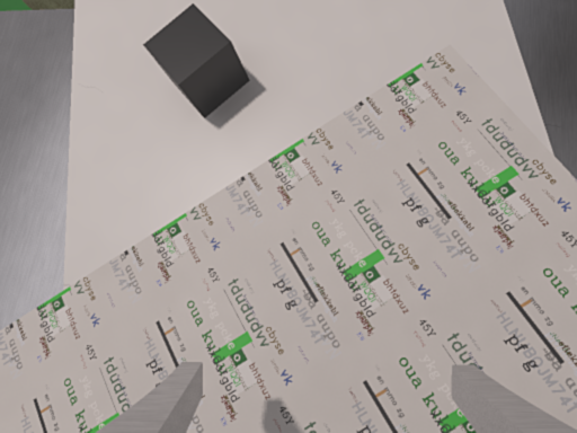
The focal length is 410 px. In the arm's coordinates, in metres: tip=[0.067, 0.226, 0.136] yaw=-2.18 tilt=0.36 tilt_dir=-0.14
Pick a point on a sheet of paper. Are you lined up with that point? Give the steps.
Sheet of paper: pixel (333, 282)
Spot straight below the gripper: (336, 368)
Offset right in the image ≈ -0.001 m
Offset up in the image ≈ 0.036 m
Image right, in the arm's axes = (cos(yaw), sin(yaw)) = (cos(-2.18), sin(-2.18)) = (-0.572, -0.820)
Image up, in the arm's axes = (-sin(yaw), cos(yaw)) = (0.820, -0.572)
Move = offset right · image right + offset up · image up = -0.001 · (-0.572, -0.820) + 0.036 · (0.820, -0.572) = (0.030, -0.020) m
Goal = tip + move = (0.067, 0.226) + (0.030, -0.020) = (0.097, 0.206) m
Length of the move = √(0.030² + (-0.020)²) = 0.036 m
Lined up (within 0.02 m)? 0.036 ≥ 0.02, so no
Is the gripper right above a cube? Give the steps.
Cube: pixel (198, 60)
Spot straight below the gripper: (336, 368)
Offset right in the image ≈ -0.060 m
Offset up in the image ≈ 0.138 m
Image right, in the arm's axes = (cos(yaw), sin(yaw)) = (cos(-2.18), sin(-2.18)) = (-0.572, -0.820)
Image up, in the arm's axes = (-sin(yaw), cos(yaw)) = (0.820, -0.572)
Move = offset right · image right + offset up · image up = -0.060 · (-0.572, -0.820) + 0.138 · (0.820, -0.572) = (0.147, -0.030) m
Goal = tip + move = (0.067, 0.226) + (0.147, -0.030) = (0.214, 0.196) m
Length of the move = √(0.147² + (-0.030)²) = 0.150 m
Lined up (within 0.02 m)? 0.150 ≥ 0.02, so no
